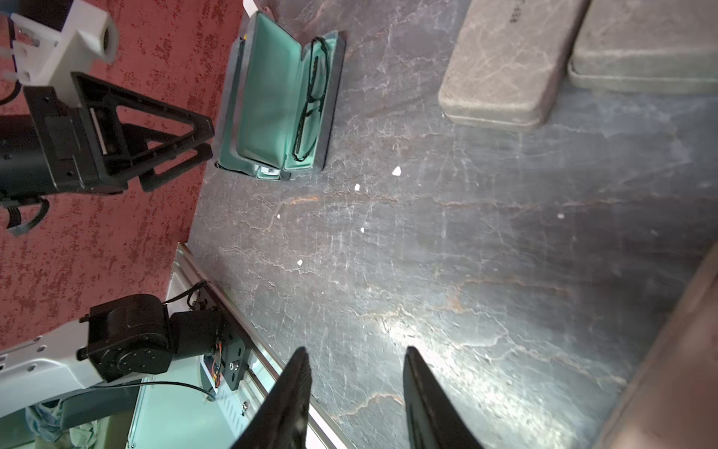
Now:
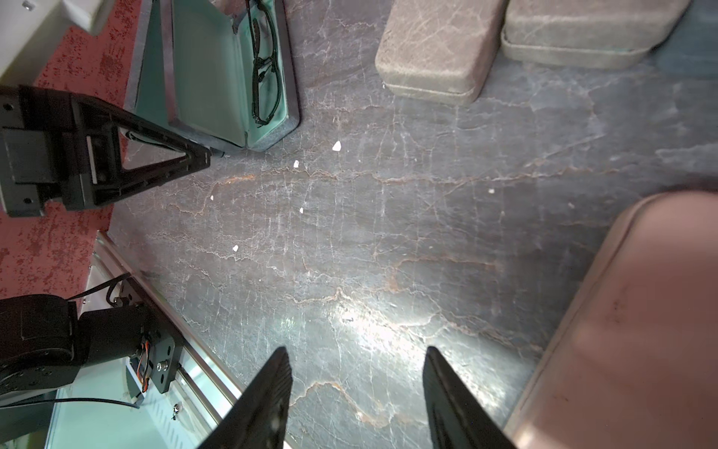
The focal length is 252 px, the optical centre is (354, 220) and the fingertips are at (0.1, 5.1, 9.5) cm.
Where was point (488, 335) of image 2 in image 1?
[561, 361]
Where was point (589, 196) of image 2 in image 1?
[675, 224]
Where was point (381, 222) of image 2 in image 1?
[442, 243]
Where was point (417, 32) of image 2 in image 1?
[481, 69]
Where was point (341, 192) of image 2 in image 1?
[402, 213]
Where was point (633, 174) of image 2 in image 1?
out of view
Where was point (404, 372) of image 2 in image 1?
[469, 392]
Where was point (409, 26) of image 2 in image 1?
[472, 64]
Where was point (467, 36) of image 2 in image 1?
[533, 72]
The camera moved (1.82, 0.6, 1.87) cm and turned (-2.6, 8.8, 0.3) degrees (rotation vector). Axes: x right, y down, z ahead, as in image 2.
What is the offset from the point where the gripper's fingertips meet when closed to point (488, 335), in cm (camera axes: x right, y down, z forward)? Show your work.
Same point in image 1: (561, 361)
Lens distortion: small
Without the rotation = (561, 361) rotated by (2.6, -8.8, -0.3) degrees = (500, 332)
Shift in x = 500 - 488 = 12 px
Pixels from centre = 500 - 354 = 146 px
Depth = (focal length · move right - pixels from centre · move ahead) / shift = (252 · 1.82 - 146 · 1.87) / 12 = (458.64 - 273.02) / 12 = 185.62 / 12 = 15.5 cm
Right of the camera ≈ 8.3 cm
Down from the camera ≈ 6.6 cm
Offset = (right, down, depth) - fingertips = (8.3, 6.6, 15.5) - (0.1, 5.1, 9.5) = (8.2, 1.5, 6.0) cm
Between the fingers? no
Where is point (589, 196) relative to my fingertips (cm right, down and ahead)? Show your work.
Same point in image 1: (675, 224)
Lens distortion: small, but non-square pixels can throw off triangulation
Depth by eye ≈ 13.1 cm
Right of the camera = (x - centre x) · depth / focal length = (589 - 354) · 13.1 / 252 = 12.2 cm
Down from the camera = (y - centre y) · depth / focal length = (196 - 220) · 13.1 / 252 = -1.2 cm
Offset = (right, down, depth) - fingertips = (12.2, -1.2, 13.1) - (0.1, 5.1, 9.5) = (12.1, -6.3, 3.6) cm
Between the fingers? no
